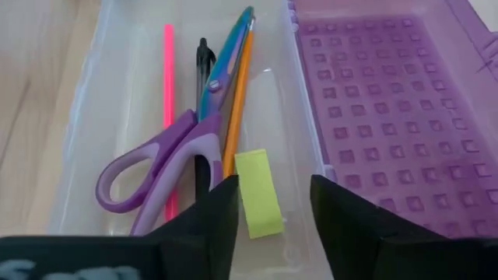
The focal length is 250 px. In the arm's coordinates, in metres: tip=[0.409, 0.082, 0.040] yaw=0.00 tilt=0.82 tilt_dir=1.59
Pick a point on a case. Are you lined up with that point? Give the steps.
Case: pixel (116, 102)
Spot straight below the gripper: (269, 205)
Error right in the image ≈ -0.106 m
Error up in the image ≈ 0.071 m
Image right, in the arm's axes = (cos(yaw), sin(yaw)) = (cos(0.00), sin(0.00)) = (1.000, 0.000)
Image up, in the arm's axes = (-sin(yaw), cos(yaw)) = (0.000, 1.000)
Move = error right × image right + error up × image up = -0.106 × (1.000, 0.000) + 0.071 × (0.000, 1.000) = (-0.106, 0.071) m
New position = tip + move = (0.409, 0.082) + (-0.106, 0.071) = (0.303, 0.153) m
Distance to move = √((-0.106)² + 0.071²) = 0.128 m
Lined up (within 0.02 m)? 0.128 ≥ 0.02, so no
